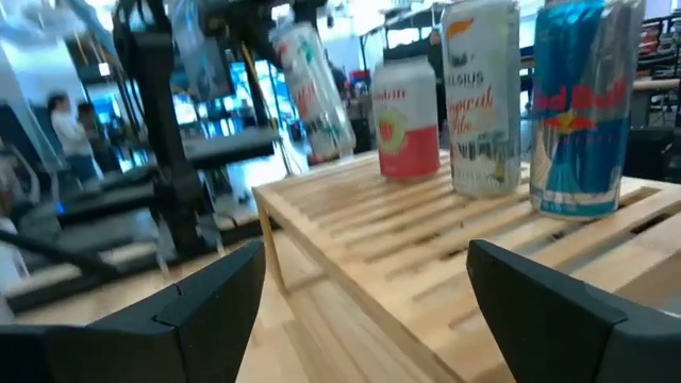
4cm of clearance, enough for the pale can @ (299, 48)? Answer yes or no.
No
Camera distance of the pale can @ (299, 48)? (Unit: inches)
16.0in
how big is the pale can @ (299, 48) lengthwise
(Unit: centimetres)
16.4cm
